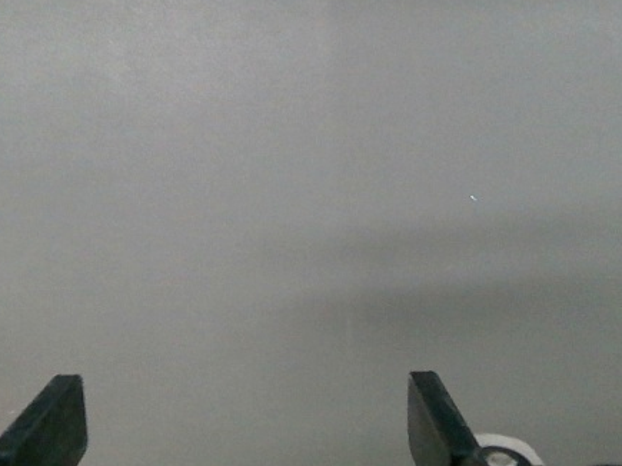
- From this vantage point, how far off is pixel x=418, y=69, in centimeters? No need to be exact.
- Approx. 54 centimeters.
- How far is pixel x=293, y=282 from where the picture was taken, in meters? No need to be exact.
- Approx. 0.59 meters.
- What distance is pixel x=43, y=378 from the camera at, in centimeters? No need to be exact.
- Approx. 59 centimeters.
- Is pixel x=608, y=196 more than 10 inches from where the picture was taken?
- Yes.
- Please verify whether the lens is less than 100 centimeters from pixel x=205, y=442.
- Yes.
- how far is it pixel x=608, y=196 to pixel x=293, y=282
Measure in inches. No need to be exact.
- Approx. 13 inches.
